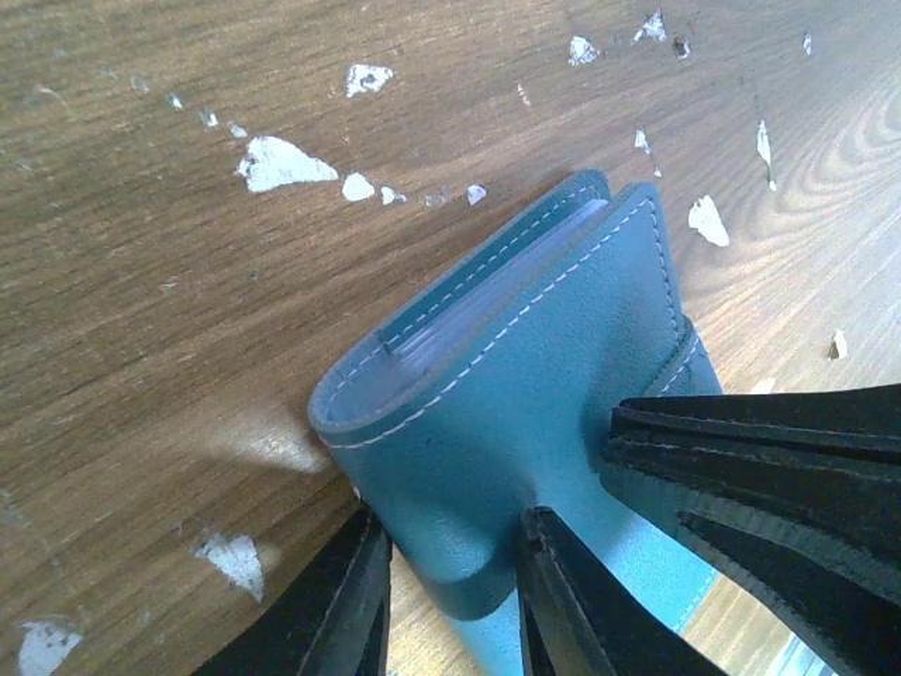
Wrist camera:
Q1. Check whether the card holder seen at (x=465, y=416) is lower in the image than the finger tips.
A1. No.

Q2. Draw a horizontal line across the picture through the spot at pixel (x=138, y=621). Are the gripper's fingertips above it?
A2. Yes.

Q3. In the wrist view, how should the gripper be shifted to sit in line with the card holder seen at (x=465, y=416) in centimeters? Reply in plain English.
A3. Just 0.2 centimetres right and 2.9 centimetres up.

